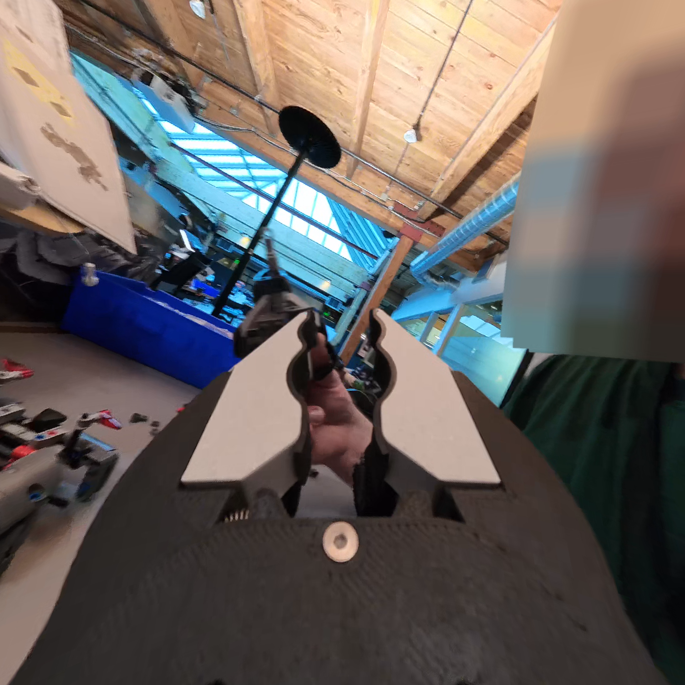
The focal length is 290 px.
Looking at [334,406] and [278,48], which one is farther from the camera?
[278,48]

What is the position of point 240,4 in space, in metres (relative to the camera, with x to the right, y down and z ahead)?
(-0.898, -2.971, 2.523)

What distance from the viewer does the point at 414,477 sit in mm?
66

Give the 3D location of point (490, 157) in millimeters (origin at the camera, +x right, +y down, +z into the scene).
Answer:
(1591, -1981, 3084)

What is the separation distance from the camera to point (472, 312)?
4568mm

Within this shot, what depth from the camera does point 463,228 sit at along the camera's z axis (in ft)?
9.988

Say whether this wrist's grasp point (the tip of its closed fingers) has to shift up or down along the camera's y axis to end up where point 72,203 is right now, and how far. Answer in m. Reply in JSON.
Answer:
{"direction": "up", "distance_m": 0.113}

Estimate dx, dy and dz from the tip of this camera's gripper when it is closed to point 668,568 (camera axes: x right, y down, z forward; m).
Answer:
(0.228, 0.174, 0.050)

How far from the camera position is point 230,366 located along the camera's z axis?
49.7cm

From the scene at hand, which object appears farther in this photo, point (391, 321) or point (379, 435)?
point (391, 321)

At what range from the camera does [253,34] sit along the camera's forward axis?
2.839m

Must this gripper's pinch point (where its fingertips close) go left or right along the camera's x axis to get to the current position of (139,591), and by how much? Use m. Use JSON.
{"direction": "left", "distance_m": 0.031}

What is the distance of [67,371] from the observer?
0.346 metres

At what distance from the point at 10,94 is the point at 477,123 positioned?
359.0cm

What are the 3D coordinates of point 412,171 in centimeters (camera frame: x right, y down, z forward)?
(94.0, -228.6, 383.2)

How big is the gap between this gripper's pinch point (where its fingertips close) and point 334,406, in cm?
15.5

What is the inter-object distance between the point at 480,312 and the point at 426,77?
3.053 meters

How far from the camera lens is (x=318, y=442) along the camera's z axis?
27.7 cm

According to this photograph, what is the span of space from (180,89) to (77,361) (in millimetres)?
5008

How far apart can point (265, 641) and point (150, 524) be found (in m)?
0.031

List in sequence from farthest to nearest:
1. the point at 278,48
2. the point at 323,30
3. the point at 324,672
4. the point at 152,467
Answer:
the point at 278,48 → the point at 323,30 → the point at 152,467 → the point at 324,672

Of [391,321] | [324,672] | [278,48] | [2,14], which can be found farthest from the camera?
[278,48]

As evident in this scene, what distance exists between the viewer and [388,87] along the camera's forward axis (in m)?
2.910

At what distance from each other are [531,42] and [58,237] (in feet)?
10.276

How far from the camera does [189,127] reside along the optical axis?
156.24 inches

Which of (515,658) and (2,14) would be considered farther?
(2,14)

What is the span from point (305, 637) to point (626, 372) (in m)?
0.392
